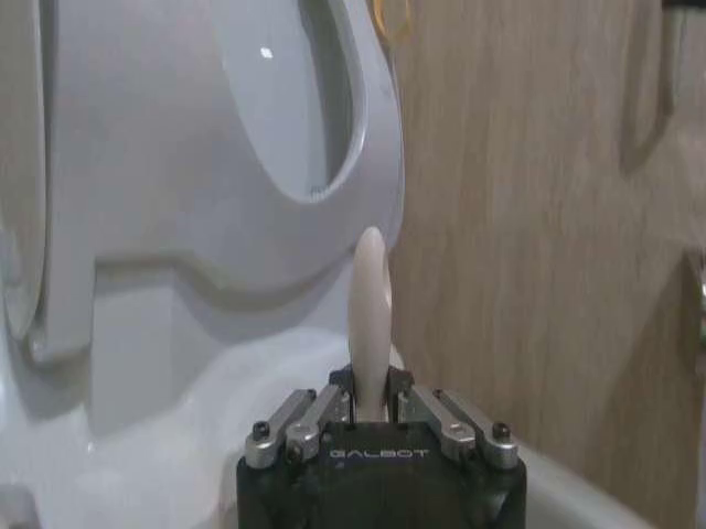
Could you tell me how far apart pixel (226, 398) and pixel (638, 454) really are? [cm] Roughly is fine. 65 cm
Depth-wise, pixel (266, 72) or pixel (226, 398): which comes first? Pixel (226, 398)
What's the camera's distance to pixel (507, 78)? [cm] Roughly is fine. 67 cm
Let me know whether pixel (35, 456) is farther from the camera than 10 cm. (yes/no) Yes
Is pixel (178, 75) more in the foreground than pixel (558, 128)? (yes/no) Yes
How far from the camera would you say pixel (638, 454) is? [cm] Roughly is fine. 57 cm
